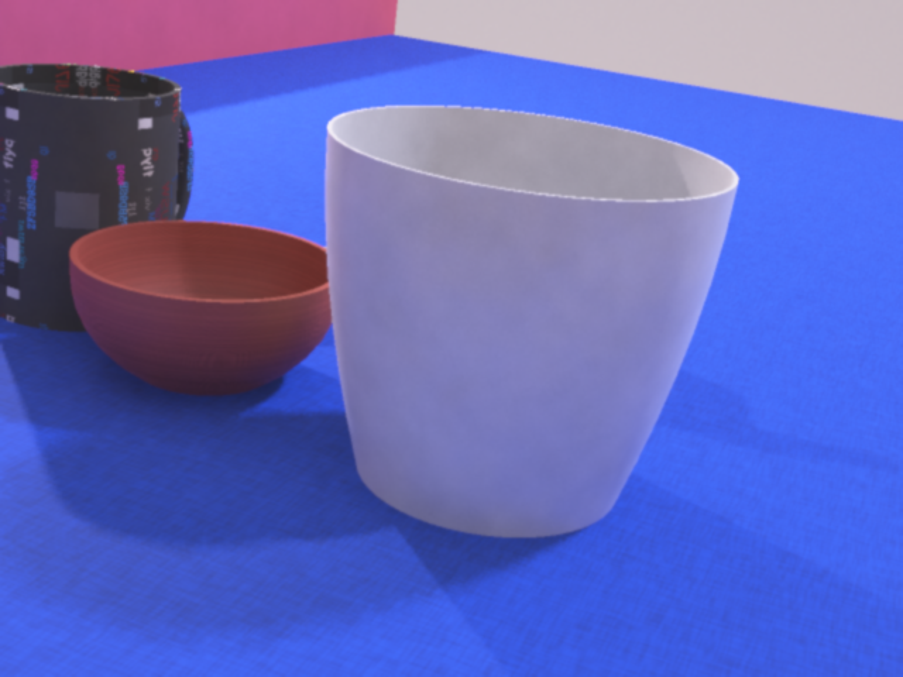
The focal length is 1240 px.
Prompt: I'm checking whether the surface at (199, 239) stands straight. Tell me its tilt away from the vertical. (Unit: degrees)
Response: Approx. 3°.

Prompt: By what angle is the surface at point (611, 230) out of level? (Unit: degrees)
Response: Approx. 88°.

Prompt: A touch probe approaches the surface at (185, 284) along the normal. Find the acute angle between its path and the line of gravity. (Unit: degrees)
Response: Approx. 62°.

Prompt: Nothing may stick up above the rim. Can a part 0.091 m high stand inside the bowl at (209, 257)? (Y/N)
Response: N.

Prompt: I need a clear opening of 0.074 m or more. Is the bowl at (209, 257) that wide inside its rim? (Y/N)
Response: Y.

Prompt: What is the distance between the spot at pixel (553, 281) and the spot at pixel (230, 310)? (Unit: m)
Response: Approx. 0.170 m.

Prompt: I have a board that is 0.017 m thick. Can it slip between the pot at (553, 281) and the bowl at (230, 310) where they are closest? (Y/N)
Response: Y.

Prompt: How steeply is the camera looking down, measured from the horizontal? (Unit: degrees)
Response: Approx. 20°.

